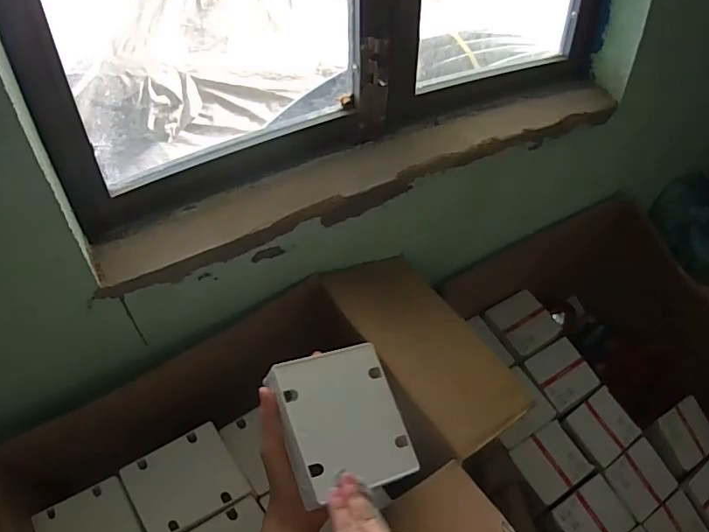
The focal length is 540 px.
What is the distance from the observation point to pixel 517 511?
2.399ft

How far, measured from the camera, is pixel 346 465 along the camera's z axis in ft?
1.469

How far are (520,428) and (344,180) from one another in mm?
525

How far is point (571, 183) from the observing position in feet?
2.994

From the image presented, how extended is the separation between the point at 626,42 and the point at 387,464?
75.8 cm

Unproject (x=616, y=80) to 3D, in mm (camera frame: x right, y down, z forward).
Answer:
(455, -314, 805)

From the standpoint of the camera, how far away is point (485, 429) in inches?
22.46

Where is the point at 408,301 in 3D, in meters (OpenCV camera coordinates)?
(0.070, 0.045, 0.700)

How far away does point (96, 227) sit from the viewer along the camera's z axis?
556mm

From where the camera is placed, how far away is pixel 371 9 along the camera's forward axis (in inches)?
22.03

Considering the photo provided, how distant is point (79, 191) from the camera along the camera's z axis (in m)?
0.501

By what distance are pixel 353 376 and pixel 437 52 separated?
98.4 centimetres

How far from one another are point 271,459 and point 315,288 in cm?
26.7

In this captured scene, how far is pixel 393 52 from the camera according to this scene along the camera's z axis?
616 mm

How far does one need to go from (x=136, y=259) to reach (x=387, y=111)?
0.366 metres

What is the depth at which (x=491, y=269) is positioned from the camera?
0.930 meters

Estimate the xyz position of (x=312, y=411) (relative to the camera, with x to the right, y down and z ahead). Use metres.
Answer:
(-0.036, 0.129, 0.465)
